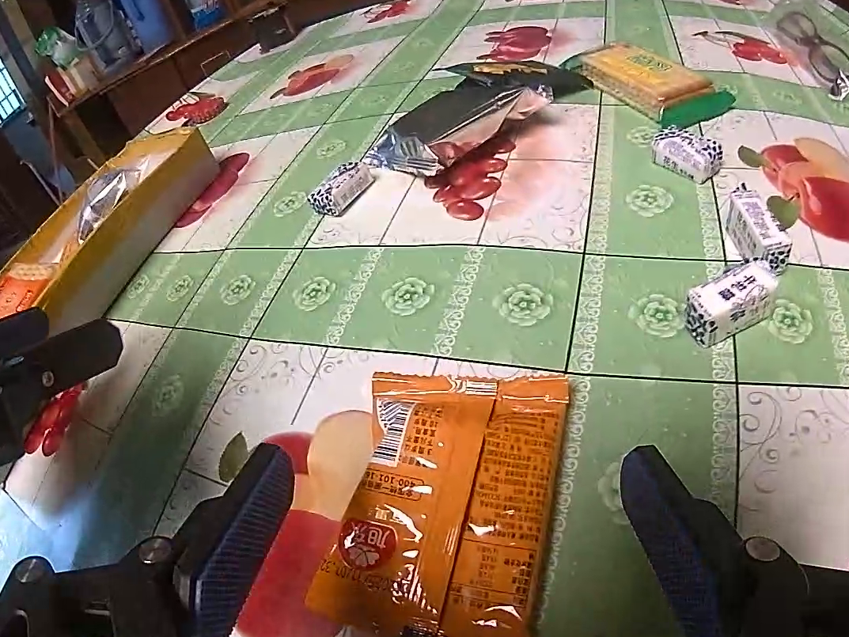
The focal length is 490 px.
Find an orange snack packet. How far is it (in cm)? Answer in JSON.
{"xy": [434, 564], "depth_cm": 12.1}
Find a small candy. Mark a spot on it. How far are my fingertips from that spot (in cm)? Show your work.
Where the fingertips would meet: pixel (458, 453), depth: about 12.9 cm
Small candy: pixel (346, 182), depth: about 24.9 cm
Forward = object depth - fingertip depth = 24.9 - 12.9 = 12.0 cm
Right of the fingertips: about -5.8 cm
Down from the fingertips: about -11.0 cm
Distance = sqrt(forward^2 + right^2 + down^2) = sqrt(12.0^2 + (-5.8)^2 + (-11.0)^2) = 17.3 cm
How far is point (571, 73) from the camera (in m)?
0.28
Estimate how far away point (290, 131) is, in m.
0.35
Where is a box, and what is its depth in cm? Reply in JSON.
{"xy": [729, 304], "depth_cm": 14.0}
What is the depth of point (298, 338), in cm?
20.3
